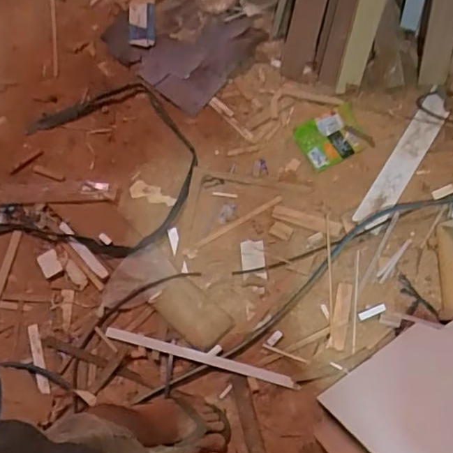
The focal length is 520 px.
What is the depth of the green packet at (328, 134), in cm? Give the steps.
Edges: (304, 155), (359, 127)
Actual span ≈ 17.1 cm
Span in the image = sqrt((359 - 304)^2 + (155 - 127)^2) = 62 px
Depth = focal length * actual span / span in the image = 520 * 17.1 / 62 = 143.4 cm
